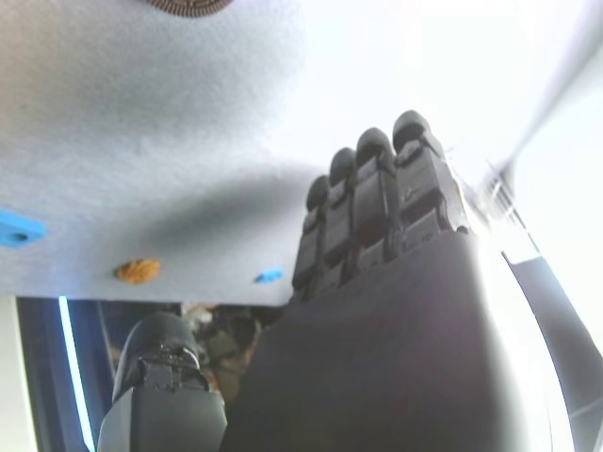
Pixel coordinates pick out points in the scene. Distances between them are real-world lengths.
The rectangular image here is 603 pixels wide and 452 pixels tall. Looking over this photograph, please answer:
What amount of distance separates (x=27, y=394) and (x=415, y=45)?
0.644 m

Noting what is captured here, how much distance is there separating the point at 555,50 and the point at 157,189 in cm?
42.6

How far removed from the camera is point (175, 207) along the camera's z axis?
0.866ft

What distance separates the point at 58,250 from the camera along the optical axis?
0.802ft

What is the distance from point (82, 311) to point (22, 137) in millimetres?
537

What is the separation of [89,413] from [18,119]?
1.694ft

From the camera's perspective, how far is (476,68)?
0.943 feet

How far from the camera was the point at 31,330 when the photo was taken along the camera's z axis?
0.479 metres

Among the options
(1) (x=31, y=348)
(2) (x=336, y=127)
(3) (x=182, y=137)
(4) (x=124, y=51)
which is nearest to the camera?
(4) (x=124, y=51)

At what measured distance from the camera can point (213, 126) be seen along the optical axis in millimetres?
200

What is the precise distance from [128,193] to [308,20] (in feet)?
0.546

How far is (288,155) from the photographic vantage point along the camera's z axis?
267mm

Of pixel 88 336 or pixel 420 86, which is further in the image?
pixel 88 336

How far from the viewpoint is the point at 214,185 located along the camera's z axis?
259 millimetres

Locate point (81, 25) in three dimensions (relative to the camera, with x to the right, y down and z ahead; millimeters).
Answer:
(-95, -85, 119)

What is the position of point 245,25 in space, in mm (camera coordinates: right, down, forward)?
(-38, -105, 151)

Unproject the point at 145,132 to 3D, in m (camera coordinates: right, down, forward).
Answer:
(-0.104, -0.063, 0.181)

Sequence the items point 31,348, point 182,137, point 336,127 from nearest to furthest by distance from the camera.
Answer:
point 182,137 < point 336,127 < point 31,348

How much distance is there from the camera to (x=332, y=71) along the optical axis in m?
0.204

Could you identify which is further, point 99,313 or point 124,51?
point 99,313

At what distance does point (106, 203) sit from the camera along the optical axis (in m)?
0.221

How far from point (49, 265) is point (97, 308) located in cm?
40.4

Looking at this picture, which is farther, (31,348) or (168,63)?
(31,348)
